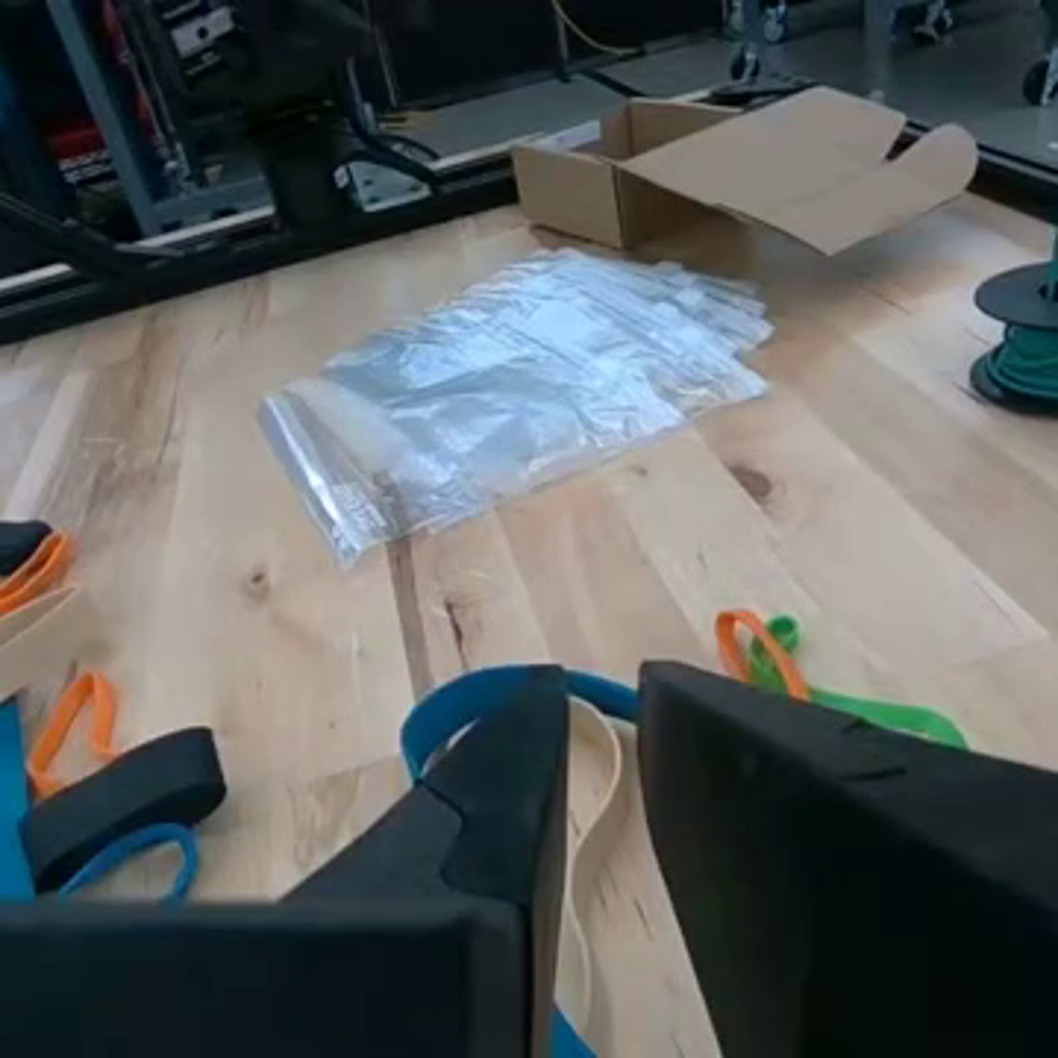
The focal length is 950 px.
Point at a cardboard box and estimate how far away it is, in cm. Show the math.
Position in the image: (783, 163)
Endpoints: (515, 170), (974, 170)
Span in pixels = 974 - 515 = 459 px
Physical span ≈ 26.2 cm
Depth = focal length × physical span / span in pixels = 950 × 26.2 / 459 = 54.2 cm
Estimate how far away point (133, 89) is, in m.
2.63
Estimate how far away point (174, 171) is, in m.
2.73
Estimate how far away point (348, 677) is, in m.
0.30
